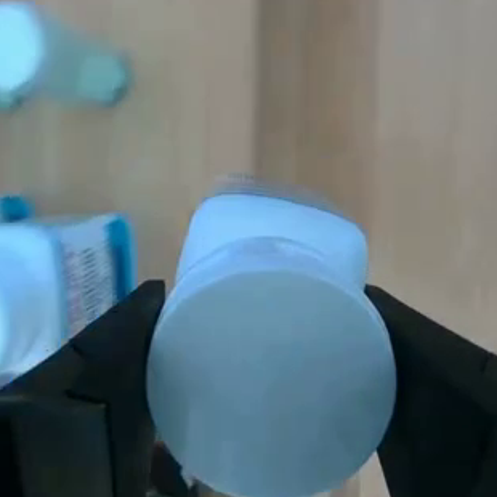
the white cap near [270, 361] measured width (centimetres): 3.9
